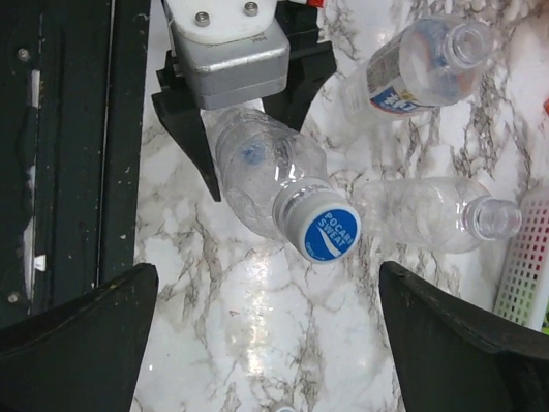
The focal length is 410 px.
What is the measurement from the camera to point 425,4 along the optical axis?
476 millimetres

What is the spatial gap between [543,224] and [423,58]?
26.3 cm

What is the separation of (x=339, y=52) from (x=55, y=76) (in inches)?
11.80

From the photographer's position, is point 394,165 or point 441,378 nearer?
point 441,378

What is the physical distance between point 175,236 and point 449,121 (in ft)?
1.14

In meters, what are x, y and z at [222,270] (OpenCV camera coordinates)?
(-0.057, 0.071, 0.446)

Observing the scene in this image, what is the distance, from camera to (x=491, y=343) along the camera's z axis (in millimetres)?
72

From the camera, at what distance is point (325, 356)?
18.49 inches

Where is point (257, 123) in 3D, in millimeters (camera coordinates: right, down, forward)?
(-10, -48, 241)

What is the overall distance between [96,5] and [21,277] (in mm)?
285

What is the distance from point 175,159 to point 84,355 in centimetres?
35.4

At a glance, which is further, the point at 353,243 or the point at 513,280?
the point at 513,280

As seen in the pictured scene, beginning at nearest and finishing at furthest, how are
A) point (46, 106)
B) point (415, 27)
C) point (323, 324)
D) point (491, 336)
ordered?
point (491, 336) → point (415, 27) → point (46, 106) → point (323, 324)

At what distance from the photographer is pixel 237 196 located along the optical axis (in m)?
0.22

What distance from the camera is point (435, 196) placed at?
31.7 centimetres

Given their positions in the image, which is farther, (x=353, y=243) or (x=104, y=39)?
(x=104, y=39)

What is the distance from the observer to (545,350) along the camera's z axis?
0.07m

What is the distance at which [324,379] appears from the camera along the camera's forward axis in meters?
0.47

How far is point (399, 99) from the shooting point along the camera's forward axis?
34.2 cm

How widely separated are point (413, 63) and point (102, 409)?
0.30 metres

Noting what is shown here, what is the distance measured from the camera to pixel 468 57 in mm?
279

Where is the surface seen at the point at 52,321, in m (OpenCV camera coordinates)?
(-0.051, 0.026, 0.093)

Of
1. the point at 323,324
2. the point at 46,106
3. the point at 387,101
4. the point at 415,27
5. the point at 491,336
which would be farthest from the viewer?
the point at 323,324
